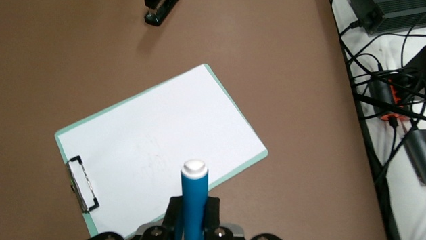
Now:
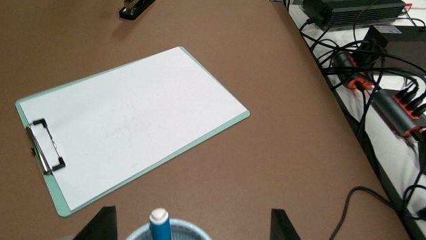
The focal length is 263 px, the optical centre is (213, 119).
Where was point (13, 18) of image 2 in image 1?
[44, 27]
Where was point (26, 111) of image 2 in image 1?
[64, 145]
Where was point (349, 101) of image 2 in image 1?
[378, 135]
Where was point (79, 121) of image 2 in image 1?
[109, 158]
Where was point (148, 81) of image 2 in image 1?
[171, 110]
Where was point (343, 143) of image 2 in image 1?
[359, 192]
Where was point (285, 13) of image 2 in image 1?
[326, 9]
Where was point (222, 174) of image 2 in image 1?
[234, 221]
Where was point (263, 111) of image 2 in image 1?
[282, 150]
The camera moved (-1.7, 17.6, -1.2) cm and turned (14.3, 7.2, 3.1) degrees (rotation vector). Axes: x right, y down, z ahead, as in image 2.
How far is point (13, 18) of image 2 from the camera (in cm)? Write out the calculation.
Match in image 1: (44, 27)
Lens distortion: small
With the camera's turn undone = (44, 27) rotated by (-14.3, -7.2, -3.1) degrees = (0, 101)
Disparity in y = 101 - 18 = 83 px
Pixels from centre = 101 - 119 = -18 px
Depth = (focal length * move down - pixels from centre * move ahead) / disparity = (263 * 17.6 - (-18) * (-1.2)) / 83 = (4628.8 - 21.6) / 83 = 4607.2 / 83 = 55.5 cm
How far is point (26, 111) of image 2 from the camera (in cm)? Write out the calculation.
Match in image 1: (64, 145)
Lens distortion: small
With the camera's turn undone = (64, 145) rotated by (-14.3, -7.2, -3.1) degrees = (8, 231)
Disparity in y = 231 - 111 = 120 px
Pixels from centre = 231 - 119 = 112 px
Depth = (focal length * move down - pixels from centre * move ahead) / disparity = (263 * 17.6 - 112 * (-1.2)) / 120 = (4628.8 - (-134.4)) / 120 = 4763.2 / 120 = 39.7 cm
